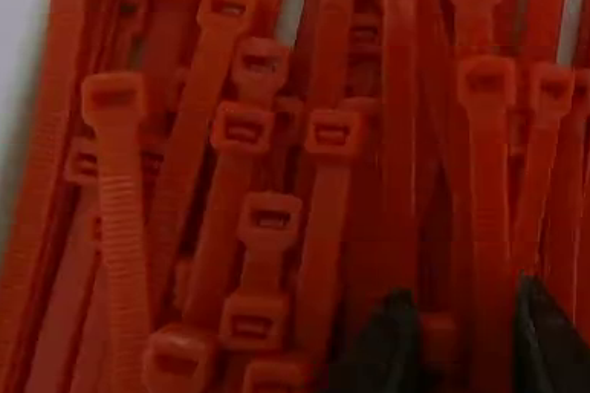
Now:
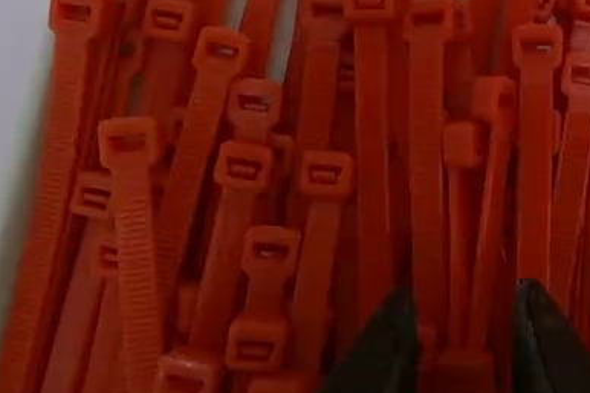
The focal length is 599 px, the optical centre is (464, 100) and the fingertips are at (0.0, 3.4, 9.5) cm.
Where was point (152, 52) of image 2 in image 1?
[154, 12]
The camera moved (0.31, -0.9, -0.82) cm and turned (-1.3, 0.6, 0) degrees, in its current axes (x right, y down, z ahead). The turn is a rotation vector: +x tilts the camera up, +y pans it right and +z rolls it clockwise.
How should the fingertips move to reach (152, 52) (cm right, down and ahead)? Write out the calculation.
Match in image 1: (154, 12)
Lens distortion: small
With the camera's turn undone = (154, 12) rotated by (1.3, -0.6, 0) degrees = (145, -2)
Disparity in y = -2 - 52 = -54 px
Pixels from centre = -2 - 100 = -102 px
Depth = (focal length * move down - pixels from centre * move ahead) / disparity = (599 * (-0.9) - (-102) * (-0.82)) / (-54) = (-539.1 - 83.64) / (-54) = -622.74 / (-54) = 11.5 cm
Right of the camera = (x - centre x) * depth / focal length = (152 - 464) * 11.5 / 599 = -6.0 cm
Down from the camera = (y - centre y) * depth / focal length = (52 - 100) * 11.5 / 599 = -0.9 cm
Offset = (right, down, depth) - fingertips = (-6.0, -0.9, 11.5) - (0.0, 3.4, 9.5) = (-6.0, -4.3, 2.0) cm
Between the fingers? no
